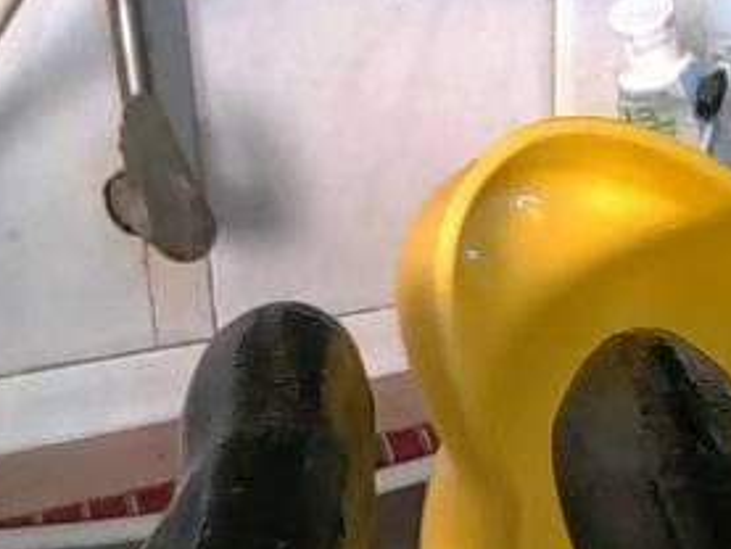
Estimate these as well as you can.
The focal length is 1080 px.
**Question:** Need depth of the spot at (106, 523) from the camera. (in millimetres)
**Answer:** 431 millimetres

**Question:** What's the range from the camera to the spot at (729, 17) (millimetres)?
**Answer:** 561 millimetres

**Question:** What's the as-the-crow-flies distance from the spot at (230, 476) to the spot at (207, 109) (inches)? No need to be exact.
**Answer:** 17 inches

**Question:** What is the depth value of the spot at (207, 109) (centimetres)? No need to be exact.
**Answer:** 49 centimetres

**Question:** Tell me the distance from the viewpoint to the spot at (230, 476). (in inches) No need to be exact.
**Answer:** 3 inches

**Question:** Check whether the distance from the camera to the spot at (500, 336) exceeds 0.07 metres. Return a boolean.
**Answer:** true

